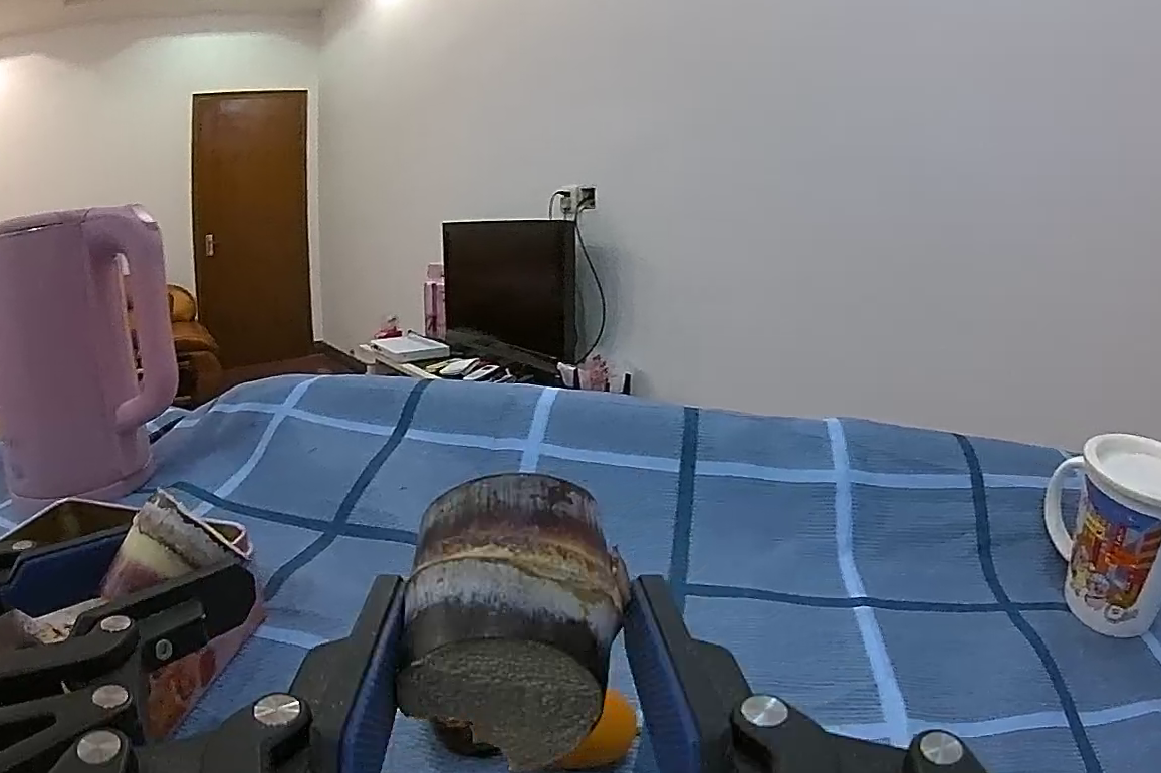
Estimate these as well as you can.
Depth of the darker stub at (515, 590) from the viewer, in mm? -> Looks like 97 mm.
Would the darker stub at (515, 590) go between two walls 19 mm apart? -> no
